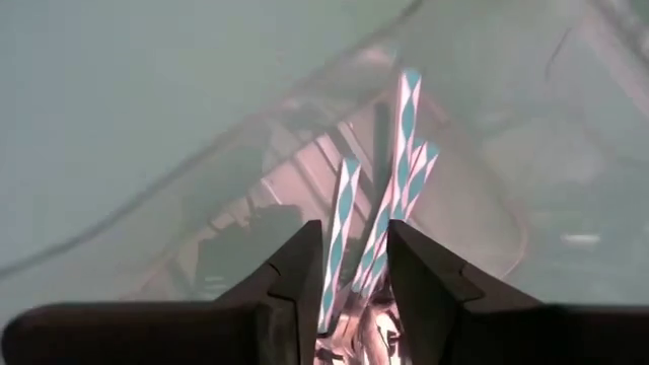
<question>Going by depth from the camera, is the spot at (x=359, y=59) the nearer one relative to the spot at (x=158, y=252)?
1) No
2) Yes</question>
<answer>1</answer>
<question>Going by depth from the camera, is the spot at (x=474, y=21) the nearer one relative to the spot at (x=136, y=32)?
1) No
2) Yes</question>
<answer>1</answer>
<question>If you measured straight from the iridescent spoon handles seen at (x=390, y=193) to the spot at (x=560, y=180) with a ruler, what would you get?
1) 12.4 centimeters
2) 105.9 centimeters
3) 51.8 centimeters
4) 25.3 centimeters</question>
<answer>1</answer>
